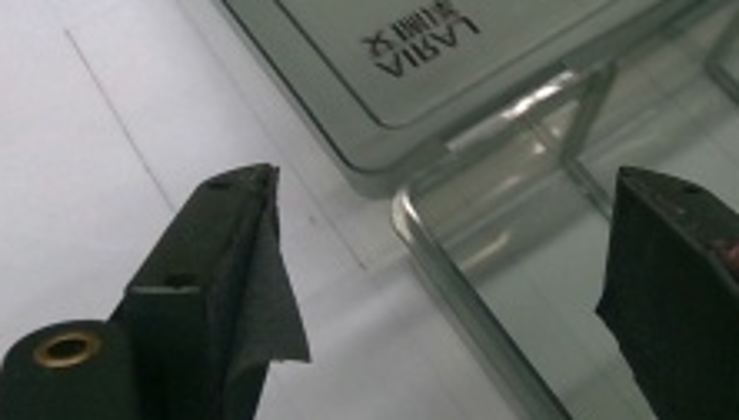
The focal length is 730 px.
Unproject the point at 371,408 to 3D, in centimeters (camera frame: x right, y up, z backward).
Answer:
(0.0, -4.3, -15.9)

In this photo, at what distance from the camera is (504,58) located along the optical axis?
0.625ft

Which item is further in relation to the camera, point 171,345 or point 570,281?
point 570,281

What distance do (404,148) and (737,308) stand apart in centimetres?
11.4

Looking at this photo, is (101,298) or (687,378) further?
(101,298)

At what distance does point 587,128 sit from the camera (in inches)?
6.42

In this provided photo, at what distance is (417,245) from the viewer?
0.560 ft

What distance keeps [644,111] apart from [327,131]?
8.1 cm

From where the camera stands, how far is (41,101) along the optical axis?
191mm

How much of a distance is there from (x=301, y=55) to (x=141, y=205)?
2.25 inches

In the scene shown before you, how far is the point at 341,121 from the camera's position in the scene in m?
0.185

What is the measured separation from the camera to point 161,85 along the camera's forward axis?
192mm

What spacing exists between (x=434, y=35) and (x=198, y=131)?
0.068 m

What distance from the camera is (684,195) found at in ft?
0.306

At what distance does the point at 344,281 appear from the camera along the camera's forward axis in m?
0.170

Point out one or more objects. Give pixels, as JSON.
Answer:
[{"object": "hinge", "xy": [517, 115]}]

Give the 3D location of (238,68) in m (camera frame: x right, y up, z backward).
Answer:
(-0.035, 0.038, -0.193)

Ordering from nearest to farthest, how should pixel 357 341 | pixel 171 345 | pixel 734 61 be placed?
pixel 171 345
pixel 357 341
pixel 734 61
